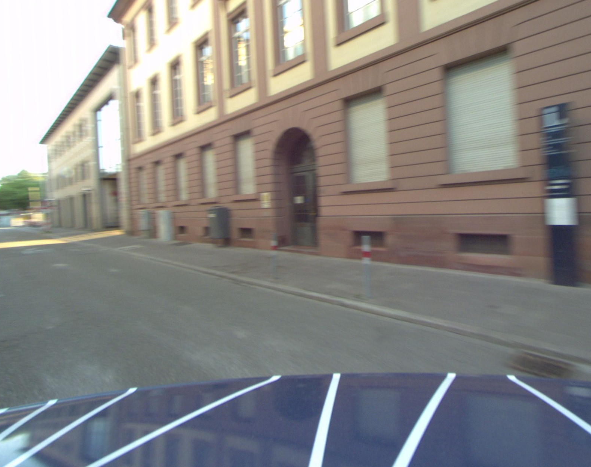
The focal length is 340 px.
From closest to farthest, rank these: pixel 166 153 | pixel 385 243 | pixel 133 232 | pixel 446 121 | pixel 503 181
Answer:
pixel 503 181 < pixel 446 121 < pixel 385 243 < pixel 166 153 < pixel 133 232

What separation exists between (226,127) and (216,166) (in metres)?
1.63

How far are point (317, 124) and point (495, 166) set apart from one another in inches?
186

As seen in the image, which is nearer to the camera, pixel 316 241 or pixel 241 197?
pixel 316 241

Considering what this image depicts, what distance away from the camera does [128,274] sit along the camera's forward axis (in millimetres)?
10230

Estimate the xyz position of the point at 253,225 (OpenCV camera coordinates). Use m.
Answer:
(-1.34, -0.30, 11.70)

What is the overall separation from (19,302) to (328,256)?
6.64 metres

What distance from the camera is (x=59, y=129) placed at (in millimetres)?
39451

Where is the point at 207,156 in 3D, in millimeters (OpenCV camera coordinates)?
(-3526, -3230, 14363)

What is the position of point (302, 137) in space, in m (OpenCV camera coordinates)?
(0.26, -2.89, 9.99)

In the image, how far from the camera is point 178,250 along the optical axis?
1434 centimetres

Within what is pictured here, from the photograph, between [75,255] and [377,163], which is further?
[75,255]

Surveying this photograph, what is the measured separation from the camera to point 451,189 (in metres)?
6.15

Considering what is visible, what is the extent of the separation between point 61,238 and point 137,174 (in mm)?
10591

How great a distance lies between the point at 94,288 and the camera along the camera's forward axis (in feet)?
28.4

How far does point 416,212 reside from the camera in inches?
271

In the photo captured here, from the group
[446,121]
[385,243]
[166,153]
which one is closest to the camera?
[446,121]

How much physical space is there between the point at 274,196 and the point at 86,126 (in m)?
26.4

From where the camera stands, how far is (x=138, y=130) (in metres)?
20.6

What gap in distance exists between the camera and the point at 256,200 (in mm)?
11440

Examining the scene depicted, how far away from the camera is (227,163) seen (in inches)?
502

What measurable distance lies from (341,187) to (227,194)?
5753 millimetres

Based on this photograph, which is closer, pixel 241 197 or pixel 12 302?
pixel 12 302
